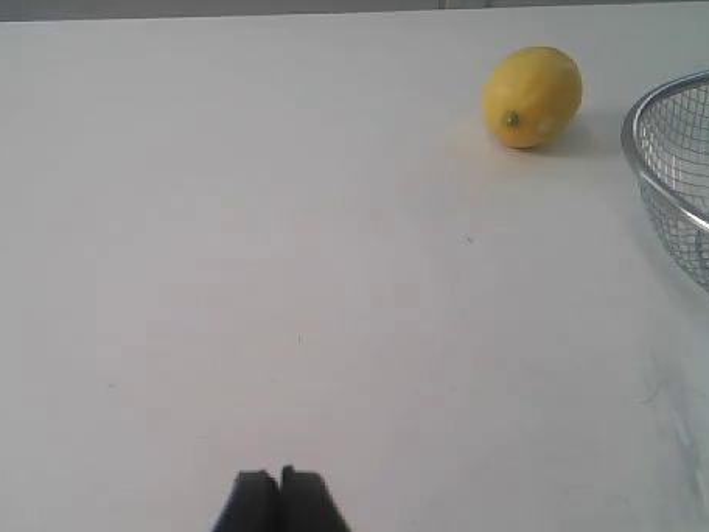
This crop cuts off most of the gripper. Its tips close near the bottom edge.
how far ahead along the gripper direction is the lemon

37 centimetres

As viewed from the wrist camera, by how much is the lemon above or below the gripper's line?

4 centimetres up

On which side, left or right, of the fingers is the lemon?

Right

